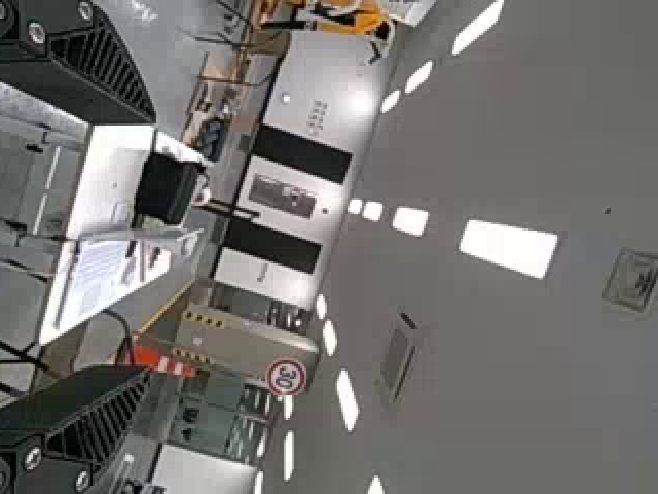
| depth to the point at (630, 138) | 2.3 metres |
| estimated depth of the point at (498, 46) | 4.3 metres |
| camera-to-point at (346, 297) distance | 7.1 metres |
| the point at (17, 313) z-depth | 2.2 metres |
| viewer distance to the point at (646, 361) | 1.8 metres |
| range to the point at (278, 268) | 9.4 metres |
